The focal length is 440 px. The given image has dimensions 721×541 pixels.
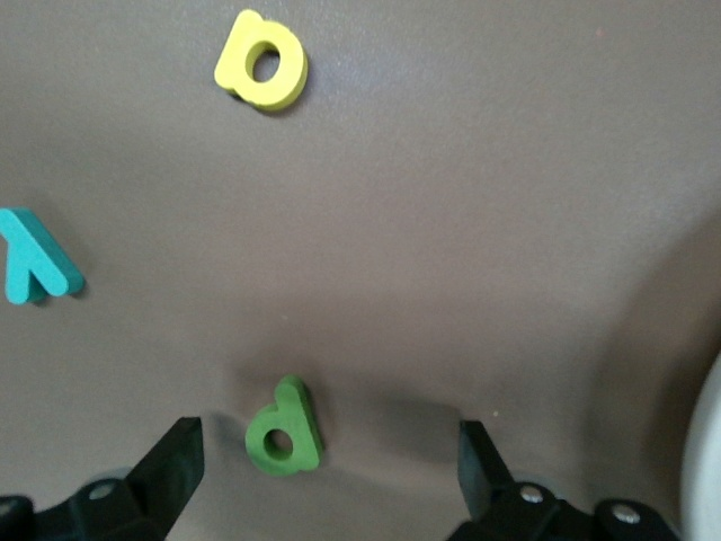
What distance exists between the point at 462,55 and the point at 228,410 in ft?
0.47

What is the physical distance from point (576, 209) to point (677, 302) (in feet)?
0.14

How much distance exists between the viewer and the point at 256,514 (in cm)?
16.3

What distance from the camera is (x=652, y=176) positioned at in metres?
0.13

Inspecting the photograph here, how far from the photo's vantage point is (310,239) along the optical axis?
14.6 centimetres

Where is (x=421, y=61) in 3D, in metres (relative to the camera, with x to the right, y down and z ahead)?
(0.018, -0.066, 0.135)

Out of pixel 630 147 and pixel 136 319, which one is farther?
pixel 136 319

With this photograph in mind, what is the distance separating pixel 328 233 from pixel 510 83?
7.4cm

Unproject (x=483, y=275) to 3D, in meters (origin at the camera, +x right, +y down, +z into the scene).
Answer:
(0.039, 0.001, 0.142)

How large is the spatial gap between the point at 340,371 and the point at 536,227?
0.265 ft

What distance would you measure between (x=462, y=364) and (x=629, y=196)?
0.07m

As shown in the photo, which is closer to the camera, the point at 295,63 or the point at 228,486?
the point at 295,63

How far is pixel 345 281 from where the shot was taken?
147 mm

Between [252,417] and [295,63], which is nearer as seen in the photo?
[295,63]

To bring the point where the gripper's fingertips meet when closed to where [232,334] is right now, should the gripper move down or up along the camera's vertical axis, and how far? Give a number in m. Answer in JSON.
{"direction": "up", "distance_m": 0.038}

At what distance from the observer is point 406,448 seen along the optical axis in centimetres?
15.3

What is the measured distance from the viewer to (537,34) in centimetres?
13.1

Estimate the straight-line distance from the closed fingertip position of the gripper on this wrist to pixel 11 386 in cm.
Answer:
12.4

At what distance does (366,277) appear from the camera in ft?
0.48

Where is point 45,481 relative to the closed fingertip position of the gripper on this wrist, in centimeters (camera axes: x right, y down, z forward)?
(-11.4, 2.2, 0.5)

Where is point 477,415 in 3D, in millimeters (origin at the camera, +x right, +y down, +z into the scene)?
(39, 49, 149)

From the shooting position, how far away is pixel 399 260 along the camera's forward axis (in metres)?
0.14

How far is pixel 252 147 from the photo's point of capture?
0.470ft

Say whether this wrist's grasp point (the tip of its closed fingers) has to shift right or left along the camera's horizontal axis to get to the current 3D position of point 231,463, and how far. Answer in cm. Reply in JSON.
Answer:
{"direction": "left", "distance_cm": 3.8}

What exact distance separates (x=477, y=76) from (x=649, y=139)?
0.06 meters
